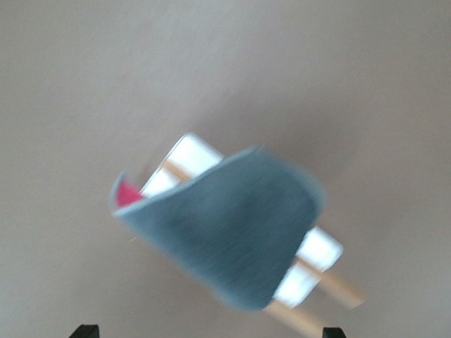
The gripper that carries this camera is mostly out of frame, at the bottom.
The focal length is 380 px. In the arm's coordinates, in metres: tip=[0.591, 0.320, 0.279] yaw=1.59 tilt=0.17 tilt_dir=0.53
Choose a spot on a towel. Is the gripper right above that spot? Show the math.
Towel: at (229, 231)
Going straight down, the gripper lands at: (209, 230)
Error right in the picture ≈ 0.016 m
Error up in the picture ≈ -0.002 m
Picture right, in the arm's axes = (cos(yaw), sin(yaw)) = (cos(1.59), sin(1.59)) = (-0.019, 1.000)
Picture up, in the arm's axes = (-sin(yaw), cos(yaw)) = (-1.000, -0.019)
Move = error right · picture right + error up · picture up = 0.016 · (-0.019, 1.000) + (-0.002) · (-1.000, -0.019) = (0.002, 0.016) m
Goal = tip + move = (0.591, 0.320) + (0.002, 0.016) = (0.593, 0.336) m
Distance to move = √(0.002² + 0.016²) = 0.016 m
Lined up (within 0.02 m)? 0.016 < 0.02, so yes
